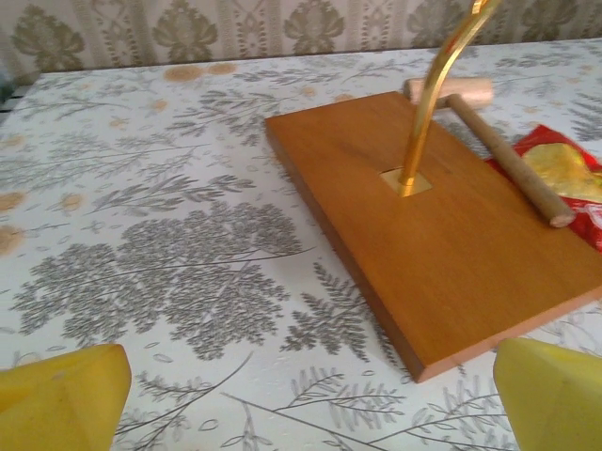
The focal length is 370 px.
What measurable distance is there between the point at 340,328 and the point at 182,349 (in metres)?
0.076

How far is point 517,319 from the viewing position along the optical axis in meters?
0.163

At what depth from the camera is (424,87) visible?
0.611 ft

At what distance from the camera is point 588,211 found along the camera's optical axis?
21.3 cm

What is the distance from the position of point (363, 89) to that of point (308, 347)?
266mm

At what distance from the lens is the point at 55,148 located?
0.953 ft

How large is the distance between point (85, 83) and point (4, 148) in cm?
11.5

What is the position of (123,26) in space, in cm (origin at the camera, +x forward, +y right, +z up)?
(38.2, -19.0, 21.0)

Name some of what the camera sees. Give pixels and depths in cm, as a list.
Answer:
- brass stem [435, 94]: 18.5 cm
- wooden dowel [508, 160]: 23.4 cm

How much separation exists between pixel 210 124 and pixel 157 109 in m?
0.060

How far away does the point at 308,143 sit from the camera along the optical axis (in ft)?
0.846

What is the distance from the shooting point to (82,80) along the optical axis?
37.4 centimetres

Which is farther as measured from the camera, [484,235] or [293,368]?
[484,235]

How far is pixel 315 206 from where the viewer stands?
0.223m

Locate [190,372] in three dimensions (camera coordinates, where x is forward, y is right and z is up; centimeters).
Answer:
(16.6, -5.2, -6.7)

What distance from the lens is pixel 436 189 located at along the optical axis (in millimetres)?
224

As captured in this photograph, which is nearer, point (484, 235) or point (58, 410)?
point (58, 410)
